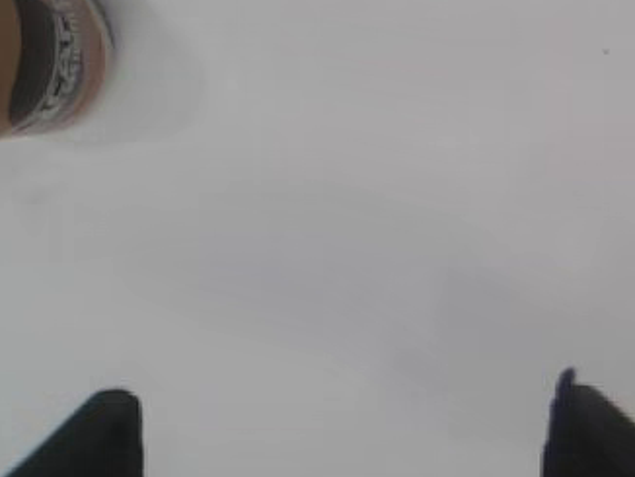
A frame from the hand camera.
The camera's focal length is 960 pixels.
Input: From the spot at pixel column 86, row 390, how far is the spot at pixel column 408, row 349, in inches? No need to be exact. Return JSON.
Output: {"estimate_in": 5}
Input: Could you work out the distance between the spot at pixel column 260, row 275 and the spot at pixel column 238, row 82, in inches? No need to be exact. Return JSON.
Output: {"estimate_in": 3}
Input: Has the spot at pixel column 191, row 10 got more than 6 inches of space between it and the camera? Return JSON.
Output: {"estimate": true}
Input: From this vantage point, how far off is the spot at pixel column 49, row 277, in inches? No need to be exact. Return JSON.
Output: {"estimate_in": 13}
